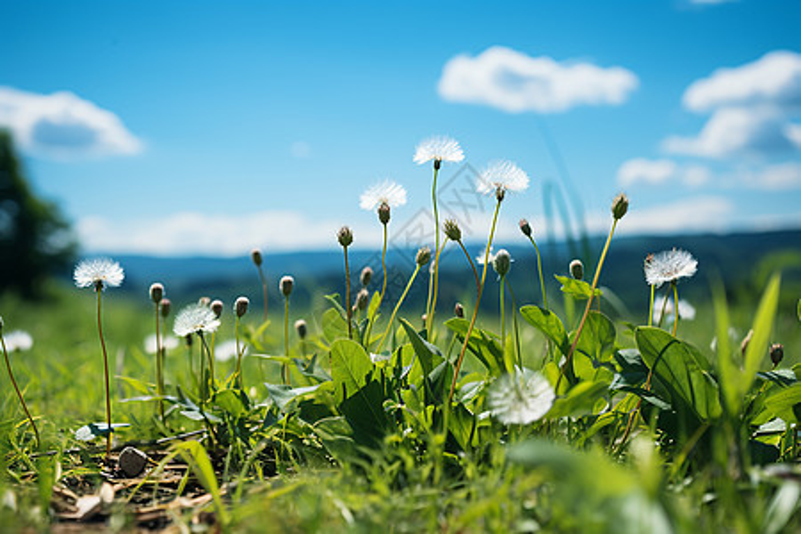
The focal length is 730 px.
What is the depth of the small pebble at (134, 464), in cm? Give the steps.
Edge pixels: (132, 446), (132, 478)
True span ≈ 2.0 cm
Apparent span = 478 - 446 = 32 px
Depth = focal length × true span / apparent span = 730 × 2.0 / 32 = 45.6 cm
